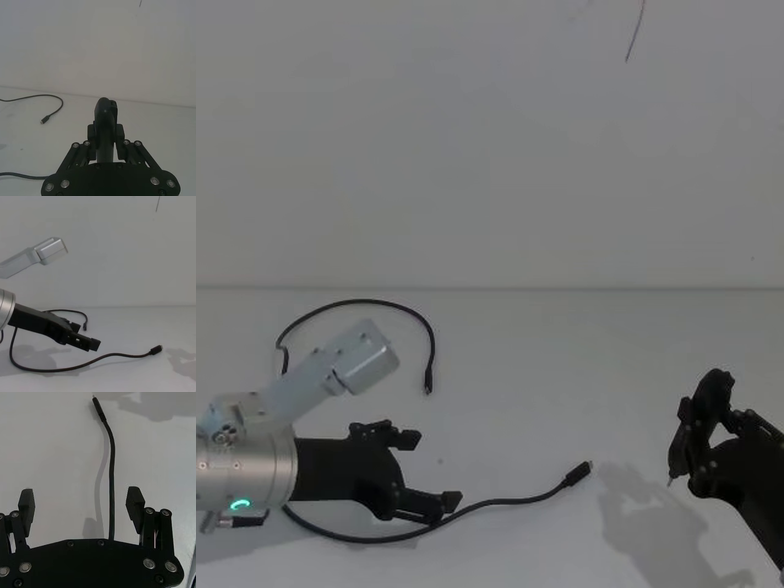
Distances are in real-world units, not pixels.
distance from the spot at (129, 405) to the spot at (144, 426) is roughly 4 centimetres
The distance separating the spot at (7, 445) and the spot at (195, 571) is roughly 59 centimetres.
Along the camera's viewing axis, the spot at (176, 459) is 26 centimetres out.
The estimated depth of the spot at (195, 571) from the camera is 61 centimetres.
The camera's distance to the spot at (74, 455) comes out to 25 centimetres.
The depth of the spot at (148, 543) is 13 centimetres.
Of the spot at (129, 405) and the spot at (7, 445), the more distant from the viewpoint is the spot at (129, 405).
From the lens, the spot at (144, 426) is about 27 centimetres away.
